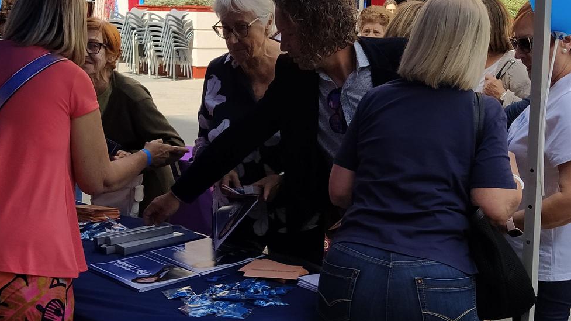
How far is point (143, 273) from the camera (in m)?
2.584
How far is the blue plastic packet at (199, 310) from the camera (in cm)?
224.6
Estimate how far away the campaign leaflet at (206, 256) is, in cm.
277.0
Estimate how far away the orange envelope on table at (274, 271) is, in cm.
258.2
